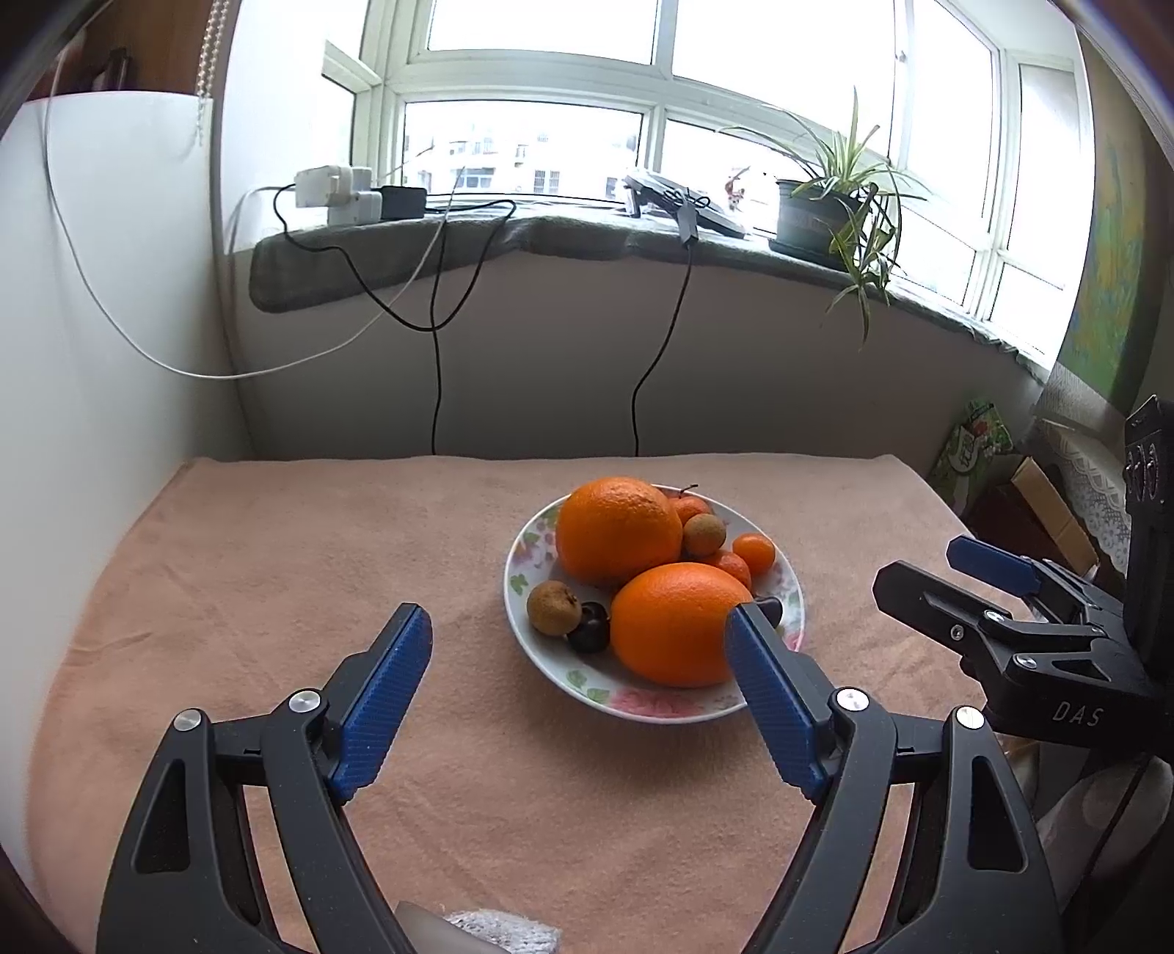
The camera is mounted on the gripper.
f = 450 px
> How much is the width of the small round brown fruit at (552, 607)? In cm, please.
2.5 cm
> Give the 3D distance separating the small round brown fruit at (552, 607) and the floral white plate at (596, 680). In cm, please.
4.3 cm
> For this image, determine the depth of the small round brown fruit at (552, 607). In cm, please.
21.3 cm
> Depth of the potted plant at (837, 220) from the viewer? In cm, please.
42.1 cm
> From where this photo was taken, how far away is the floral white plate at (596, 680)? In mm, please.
208 mm
